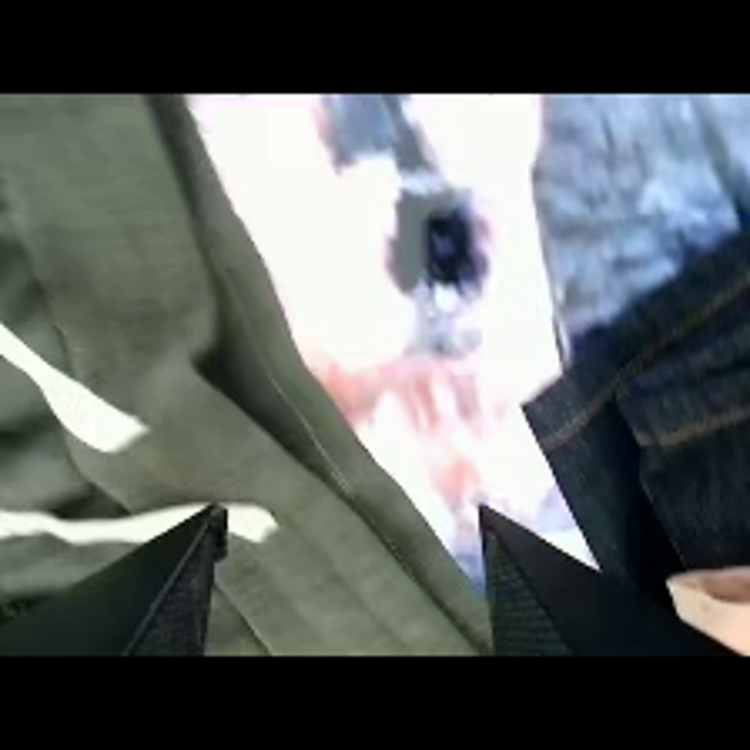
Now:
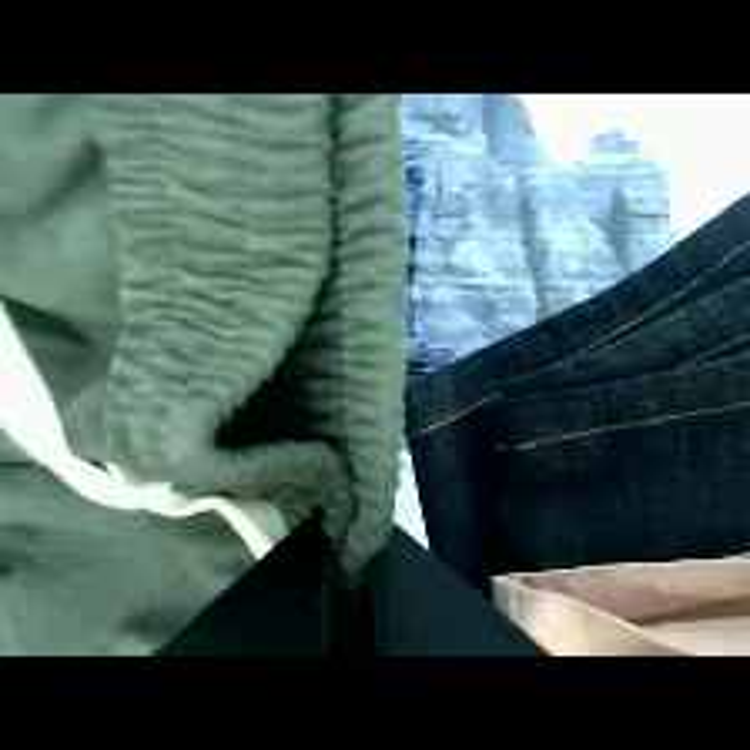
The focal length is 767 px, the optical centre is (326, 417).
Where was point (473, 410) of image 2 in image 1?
[604, 402]
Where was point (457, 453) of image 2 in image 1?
[598, 446]
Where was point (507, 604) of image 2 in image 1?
[696, 617]
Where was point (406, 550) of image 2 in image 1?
on the gripper
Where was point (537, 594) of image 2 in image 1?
[730, 608]
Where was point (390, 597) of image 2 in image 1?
on the gripper
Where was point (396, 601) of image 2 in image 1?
on the gripper
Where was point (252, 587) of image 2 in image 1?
on the gripper
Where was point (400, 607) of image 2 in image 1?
on the gripper
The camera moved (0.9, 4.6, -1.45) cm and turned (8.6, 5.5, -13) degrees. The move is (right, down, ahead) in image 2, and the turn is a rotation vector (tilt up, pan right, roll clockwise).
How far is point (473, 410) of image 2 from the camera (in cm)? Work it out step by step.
In image 1: (604, 402)
Lens distortion: small
Corrected for the turn = (604, 402) rotated by (-8.6, -5.5, 13) degrees = (510, 570)
Shift in y = 570 − 410 = 160 px
Pixels from centre = 570 − 417 = 153 px
Depth = (focal length × move down − pixels from centre × move ahead) ÷ shift = (767 × 4.6 − 153 × (-1.45)) ÷ 160 = (3528.2 − (-221.85)) ÷ 160 = 3750.05 ÷ 160 = 23.4 cm
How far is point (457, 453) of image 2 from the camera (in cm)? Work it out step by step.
In image 1: (598, 446)
Lens distortion: small
Corrected for the turn = (598, 446) rotated by (-8.6, -5.5, 13) degrees = (497, 612)
Shift in y = 612 − 453 = 159 px
Pixels from centre = 612 − 417 = 195 px
Depth = (focal length × move down − pixels from centre × move ahead) ÷ shift = (767 × 4.6 − 195 × (-1.45)) ÷ 159 = (3528.2 − (-282.75)) ÷ 159 = 3810.95 ÷ 159 = 24.0 cm
